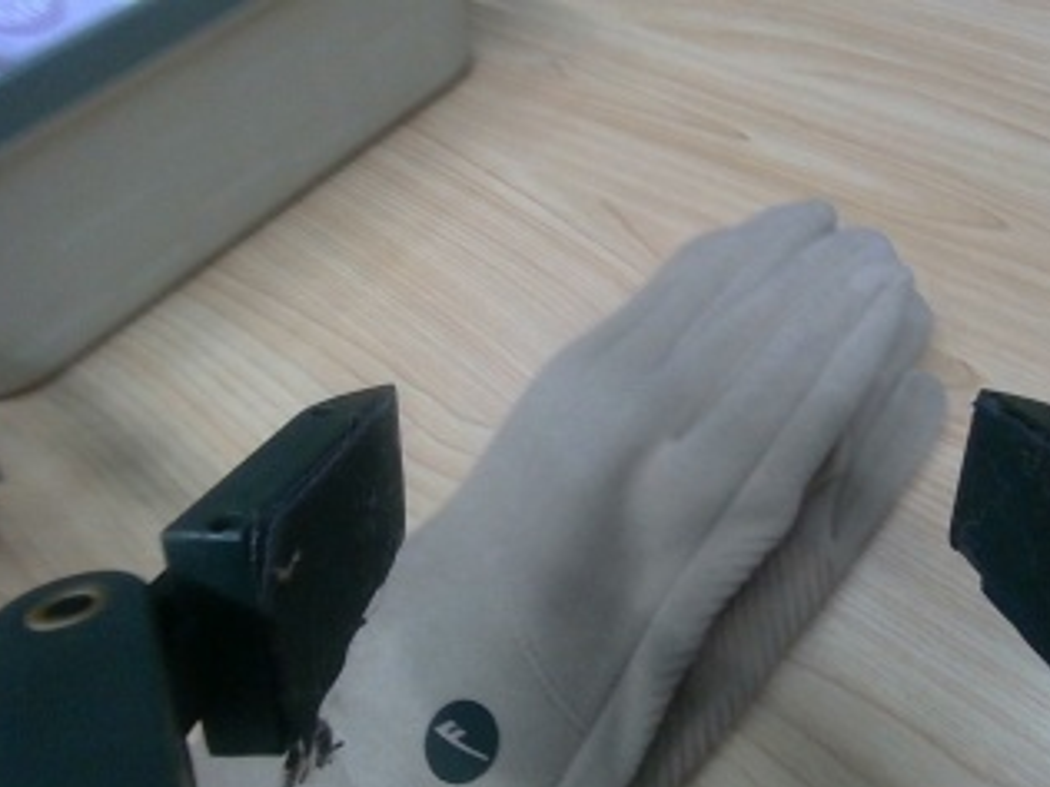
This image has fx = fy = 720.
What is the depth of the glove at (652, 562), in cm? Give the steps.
True size ≈ 9.2 cm
Opposite edges: (493, 442), (782, 660)
Size in pixels = √((782 − 493)² + (660 − 442)²) = 362 px
Depth = focal length × true size ÷ size in pixels = 720 × 9.2 ÷ 362 = 18.3 cm
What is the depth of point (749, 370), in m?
0.20
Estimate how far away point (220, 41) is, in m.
0.23
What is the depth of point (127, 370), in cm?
25.0
